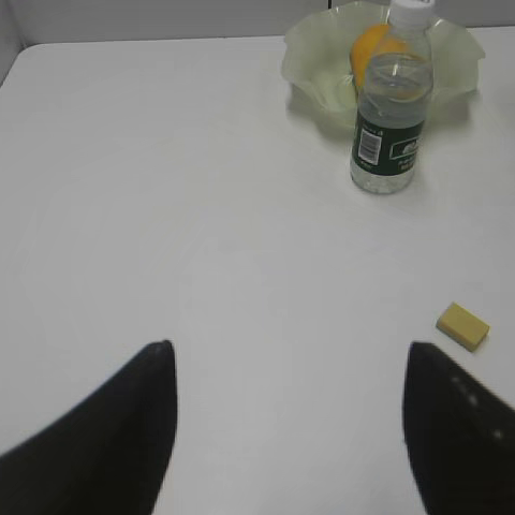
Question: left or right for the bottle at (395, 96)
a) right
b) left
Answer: a)

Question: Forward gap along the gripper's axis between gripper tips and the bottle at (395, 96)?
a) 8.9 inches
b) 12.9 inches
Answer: b)

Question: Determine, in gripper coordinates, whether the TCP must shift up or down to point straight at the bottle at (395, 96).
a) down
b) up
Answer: b)

